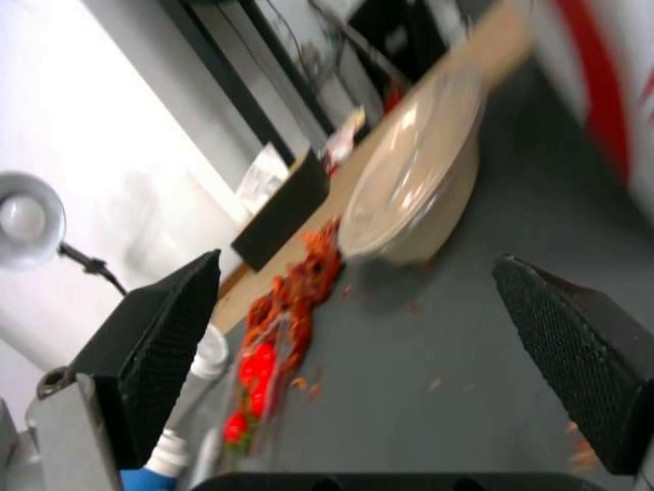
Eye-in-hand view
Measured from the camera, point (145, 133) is 78.8 centimeters away.
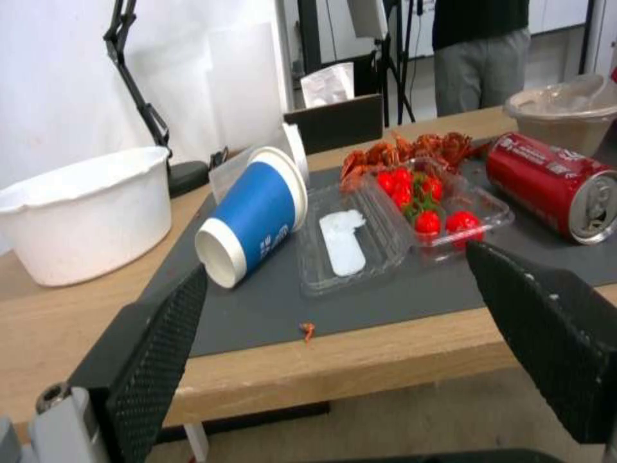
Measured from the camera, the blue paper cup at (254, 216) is 32.9 centimeters away.
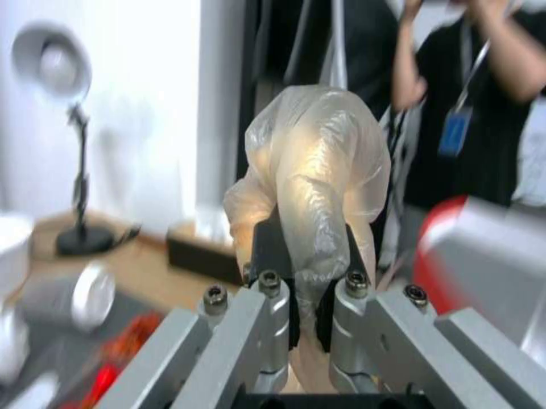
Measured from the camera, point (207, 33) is 74.6 centimeters away.
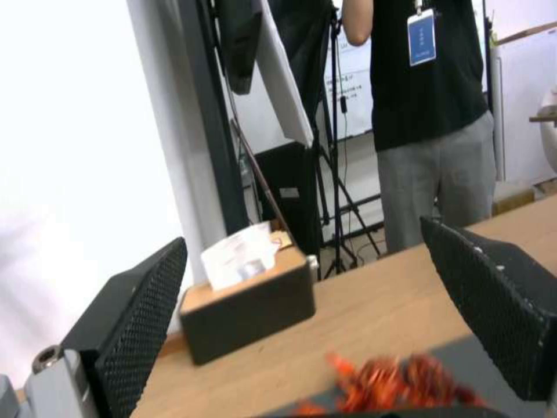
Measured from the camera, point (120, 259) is 53.3 centimeters away.
